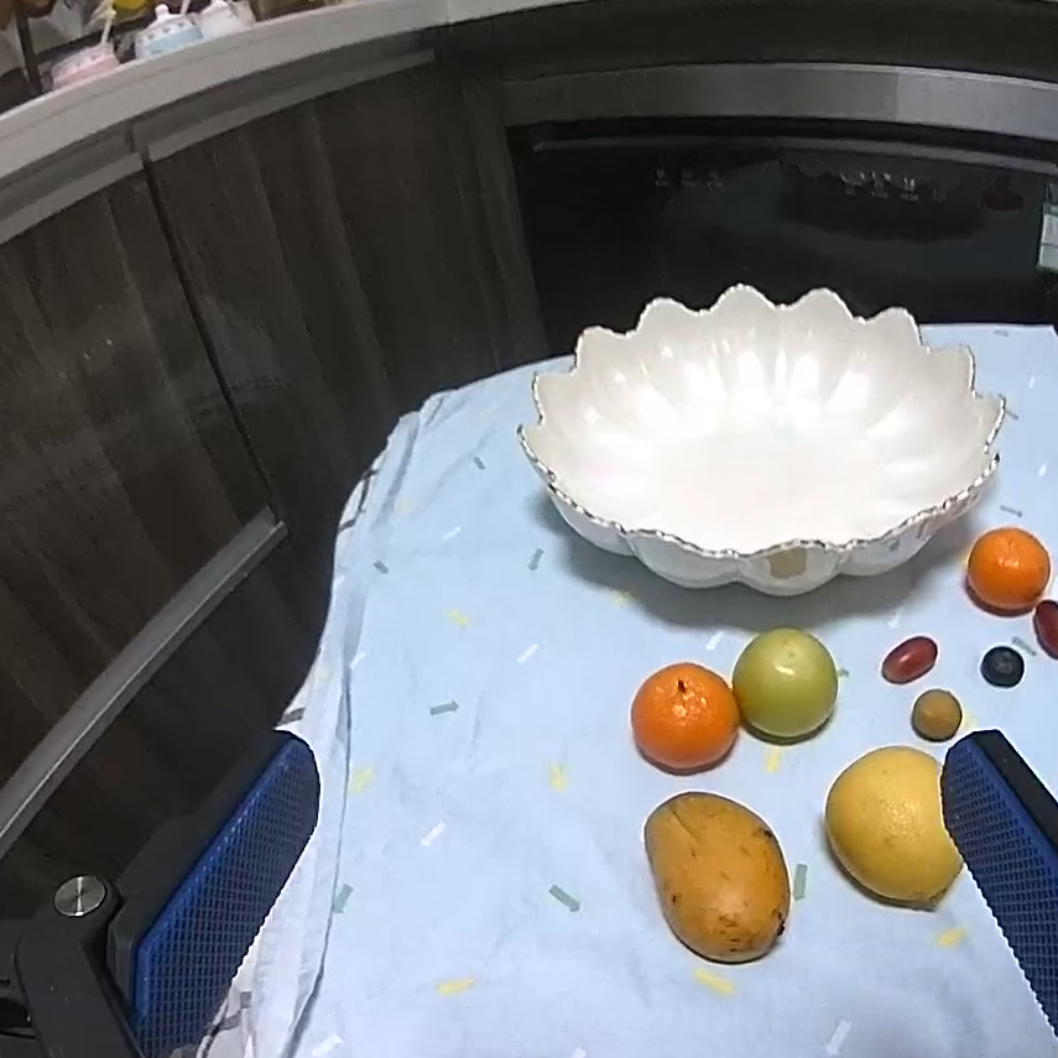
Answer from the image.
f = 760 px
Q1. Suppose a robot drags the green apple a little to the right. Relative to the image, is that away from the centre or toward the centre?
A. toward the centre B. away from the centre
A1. B. away from the centre

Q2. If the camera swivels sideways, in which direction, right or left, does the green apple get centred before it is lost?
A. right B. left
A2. A. right

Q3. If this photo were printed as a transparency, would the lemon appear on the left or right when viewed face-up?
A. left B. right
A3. B. right

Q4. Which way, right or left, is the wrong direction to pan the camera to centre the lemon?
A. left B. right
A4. A. left

